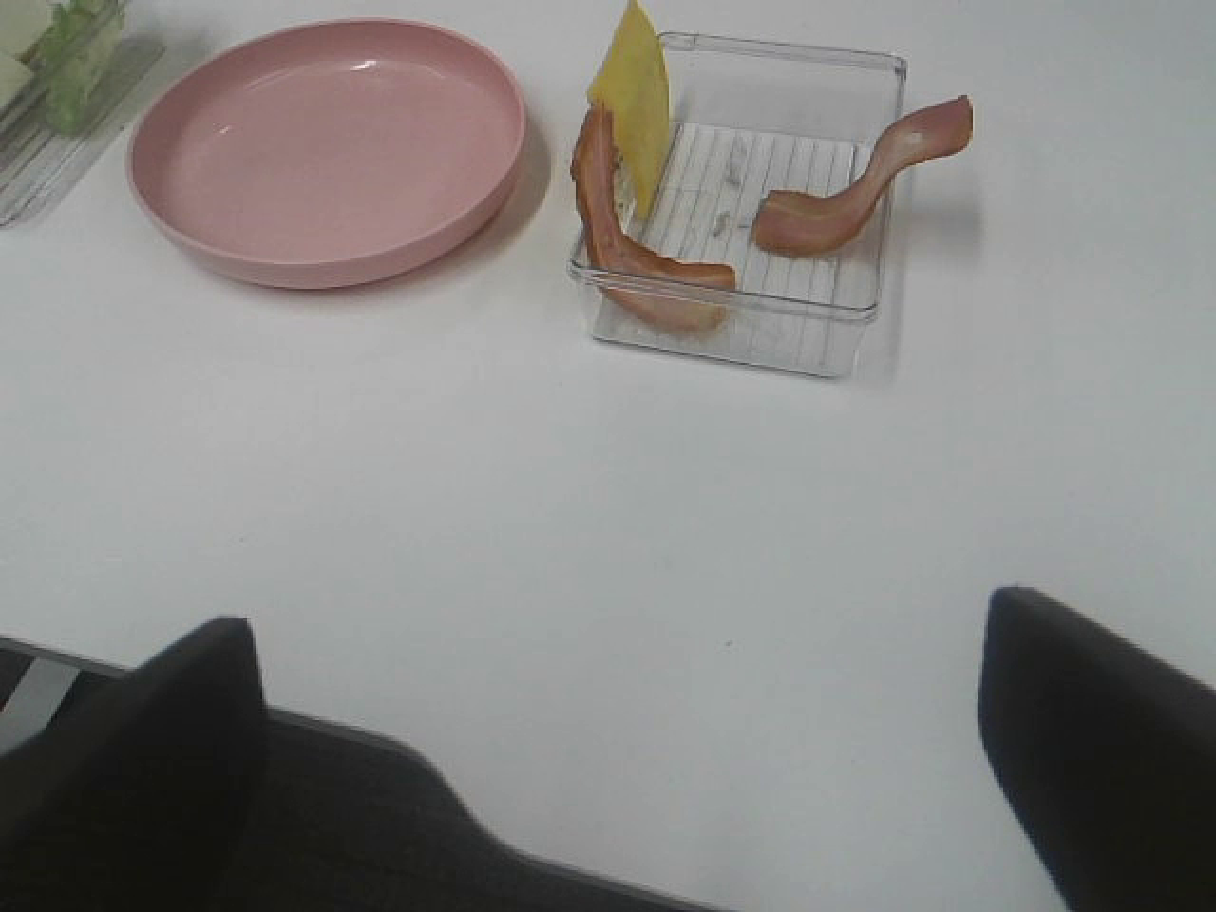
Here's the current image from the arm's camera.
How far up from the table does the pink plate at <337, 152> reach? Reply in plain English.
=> It stands 0.028 m high.
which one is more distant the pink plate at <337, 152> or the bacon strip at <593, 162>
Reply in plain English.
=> Looks like the pink plate.
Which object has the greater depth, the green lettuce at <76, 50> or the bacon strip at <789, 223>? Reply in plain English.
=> The green lettuce is further away.
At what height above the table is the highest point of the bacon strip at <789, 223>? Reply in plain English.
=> Its top is 0.073 m up.
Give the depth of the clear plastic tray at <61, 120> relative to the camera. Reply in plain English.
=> Around 0.540 m.
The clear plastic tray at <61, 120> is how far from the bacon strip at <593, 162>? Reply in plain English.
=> 0.340 m
